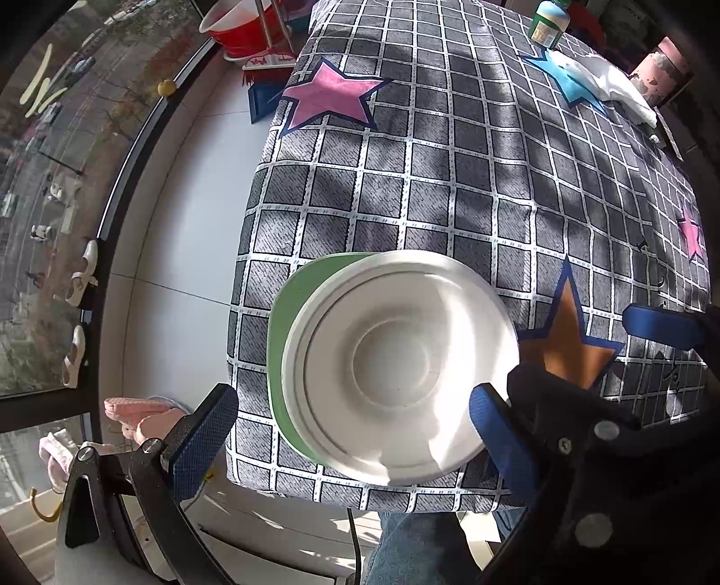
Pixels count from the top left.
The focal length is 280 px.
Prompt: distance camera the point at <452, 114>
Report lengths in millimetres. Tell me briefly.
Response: From where the picture was taken, the point at <452, 114> is about 220 mm away.

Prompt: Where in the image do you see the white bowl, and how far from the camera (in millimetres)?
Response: <396, 365>, 188 mm

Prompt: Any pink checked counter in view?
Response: no

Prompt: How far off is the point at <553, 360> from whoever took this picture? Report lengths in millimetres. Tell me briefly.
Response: In this image, the depth of the point at <553, 360> is roughly 197 mm.

